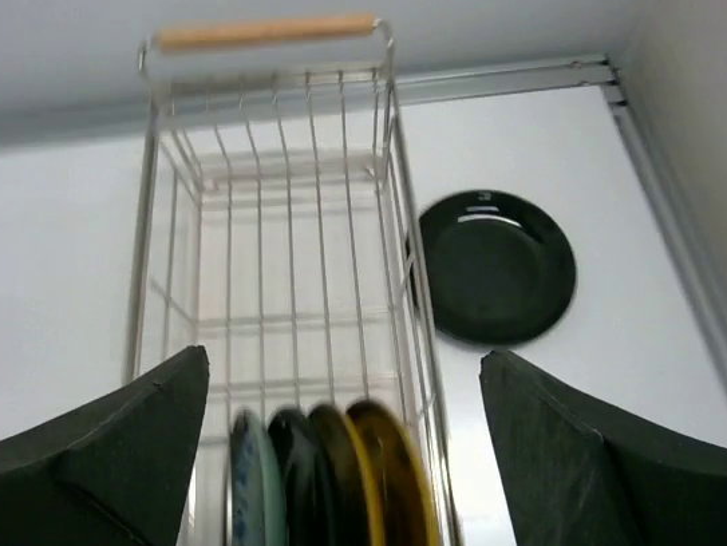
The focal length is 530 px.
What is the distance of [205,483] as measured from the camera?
0.392 m

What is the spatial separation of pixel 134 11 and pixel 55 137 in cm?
15.5

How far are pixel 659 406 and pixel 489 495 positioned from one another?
158mm

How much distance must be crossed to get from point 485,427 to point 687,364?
7.11 inches

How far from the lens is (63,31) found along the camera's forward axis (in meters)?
0.492

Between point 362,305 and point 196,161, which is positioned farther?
point 196,161

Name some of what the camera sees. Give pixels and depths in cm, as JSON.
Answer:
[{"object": "raised rail", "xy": [680, 196], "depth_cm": 51.8}, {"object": "black plate", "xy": [299, 511], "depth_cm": 25.3}, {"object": "mustard-yellow plate", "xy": [399, 517], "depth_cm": 25.4}, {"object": "teal plate", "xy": [252, 517], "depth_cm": 25.3}, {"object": "dish rack", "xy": [267, 31], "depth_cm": 35.3}]

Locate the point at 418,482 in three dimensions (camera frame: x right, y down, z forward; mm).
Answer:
(27, 102, 255)

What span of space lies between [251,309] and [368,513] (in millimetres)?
241

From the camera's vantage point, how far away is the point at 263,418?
412 mm

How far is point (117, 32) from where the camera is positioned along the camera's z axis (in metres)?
0.502

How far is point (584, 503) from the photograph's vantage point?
0.085 m

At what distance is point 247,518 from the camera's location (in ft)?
0.835

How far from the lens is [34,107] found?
55.4 cm

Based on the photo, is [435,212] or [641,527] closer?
[641,527]

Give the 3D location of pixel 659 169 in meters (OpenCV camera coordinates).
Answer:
(0.296, -0.104, 0.530)

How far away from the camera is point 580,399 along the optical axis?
102 millimetres

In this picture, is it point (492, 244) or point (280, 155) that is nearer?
point (492, 244)
